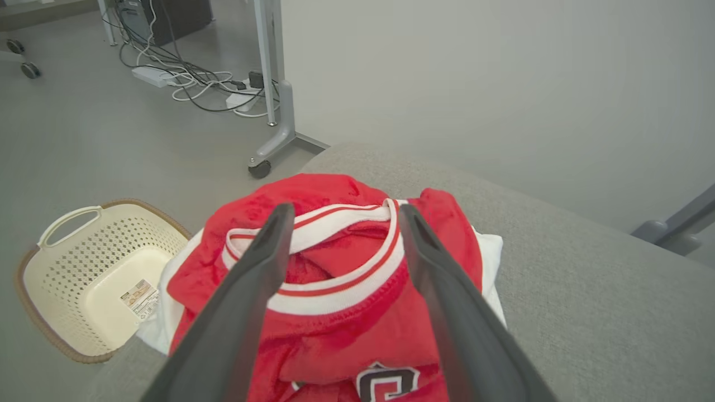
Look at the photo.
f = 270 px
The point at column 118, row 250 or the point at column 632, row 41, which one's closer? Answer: Pretty sure it's the point at column 632, row 41.
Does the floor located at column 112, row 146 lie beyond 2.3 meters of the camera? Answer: no
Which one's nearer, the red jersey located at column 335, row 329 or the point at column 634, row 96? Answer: The red jersey located at column 335, row 329 is in front.
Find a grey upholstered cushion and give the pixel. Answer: column 586, row 312
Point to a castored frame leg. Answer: column 286, row 129
